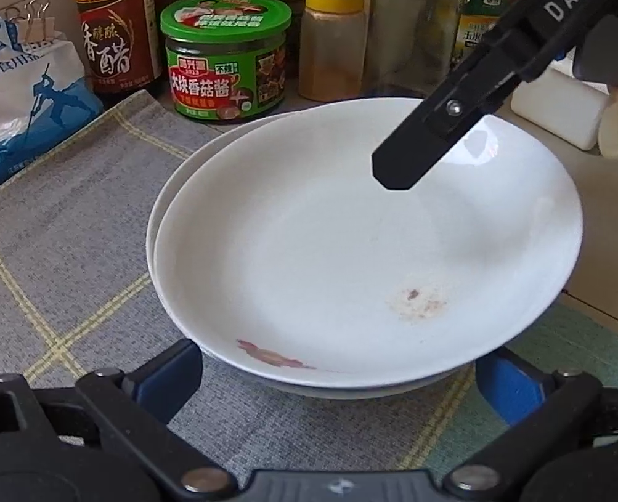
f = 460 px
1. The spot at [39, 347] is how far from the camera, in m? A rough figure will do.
0.20 meters
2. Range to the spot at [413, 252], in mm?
197 millimeters
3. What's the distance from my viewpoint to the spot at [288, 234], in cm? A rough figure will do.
21 centimeters
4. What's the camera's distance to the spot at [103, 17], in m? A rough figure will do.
0.30 meters
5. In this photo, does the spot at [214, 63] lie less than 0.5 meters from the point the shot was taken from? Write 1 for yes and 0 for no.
1
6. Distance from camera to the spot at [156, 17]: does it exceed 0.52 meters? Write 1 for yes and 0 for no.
0
